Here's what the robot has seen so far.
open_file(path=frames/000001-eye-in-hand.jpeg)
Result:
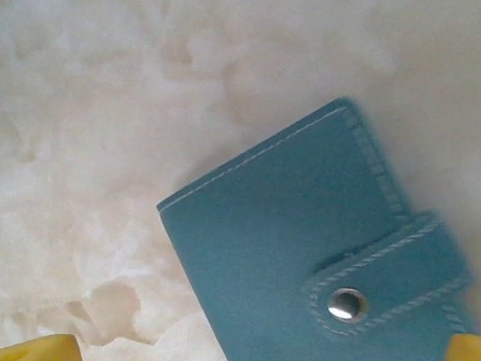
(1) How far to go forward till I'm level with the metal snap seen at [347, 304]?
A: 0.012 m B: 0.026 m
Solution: B
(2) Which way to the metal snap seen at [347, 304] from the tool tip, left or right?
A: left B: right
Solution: B
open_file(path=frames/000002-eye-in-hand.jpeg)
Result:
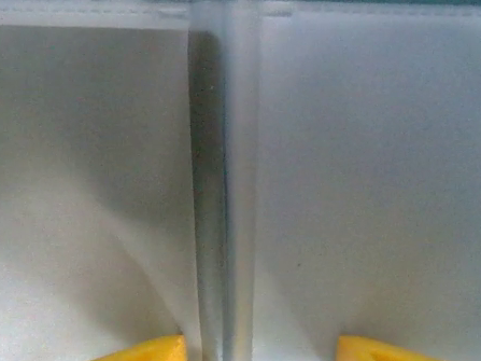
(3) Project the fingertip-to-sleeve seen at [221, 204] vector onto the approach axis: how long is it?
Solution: 0.007 m.
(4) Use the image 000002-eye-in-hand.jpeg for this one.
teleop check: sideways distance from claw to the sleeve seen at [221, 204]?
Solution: 0.009 m left.
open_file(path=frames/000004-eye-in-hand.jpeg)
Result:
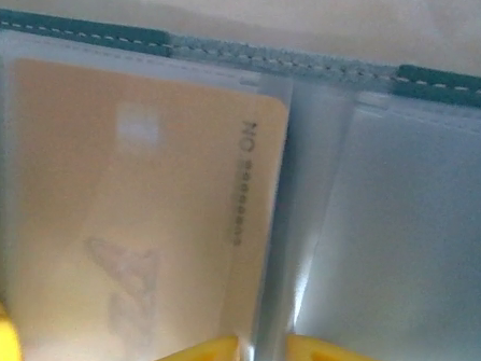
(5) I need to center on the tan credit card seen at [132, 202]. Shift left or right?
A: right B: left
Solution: B
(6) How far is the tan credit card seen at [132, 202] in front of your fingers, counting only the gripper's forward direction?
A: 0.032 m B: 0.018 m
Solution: B
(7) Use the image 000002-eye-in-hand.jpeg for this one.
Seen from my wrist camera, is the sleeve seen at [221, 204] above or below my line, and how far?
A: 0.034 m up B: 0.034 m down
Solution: A
